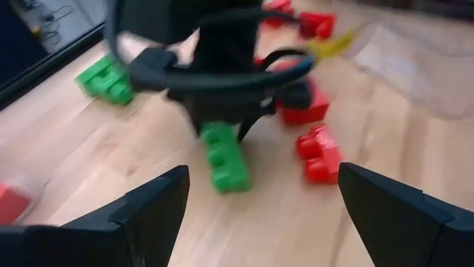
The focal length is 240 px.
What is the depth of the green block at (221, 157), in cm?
26.8
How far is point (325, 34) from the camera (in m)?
0.428
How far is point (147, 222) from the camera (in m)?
0.071
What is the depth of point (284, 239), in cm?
24.0
